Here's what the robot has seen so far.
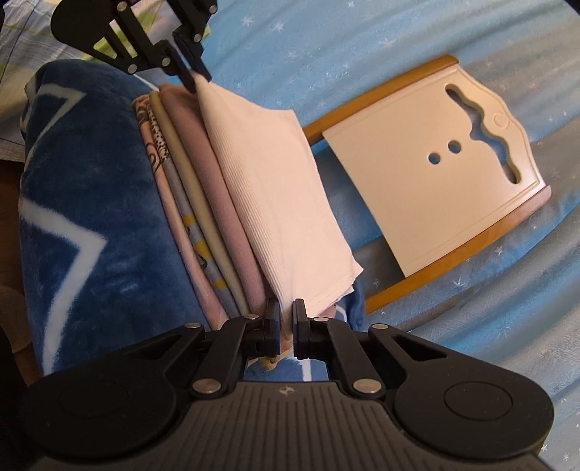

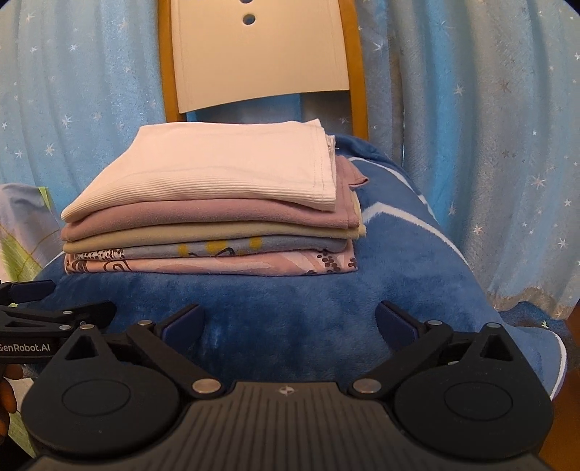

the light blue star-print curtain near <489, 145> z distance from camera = 407 mm
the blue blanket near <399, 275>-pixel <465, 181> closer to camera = The blue blanket near <399, 275>
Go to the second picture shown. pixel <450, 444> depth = 34 mm
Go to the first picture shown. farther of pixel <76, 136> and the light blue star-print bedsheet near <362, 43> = The light blue star-print bedsheet near <362, 43>
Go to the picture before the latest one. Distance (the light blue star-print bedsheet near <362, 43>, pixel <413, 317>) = 690 mm
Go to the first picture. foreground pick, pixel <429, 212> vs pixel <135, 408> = Pixel <135, 408>
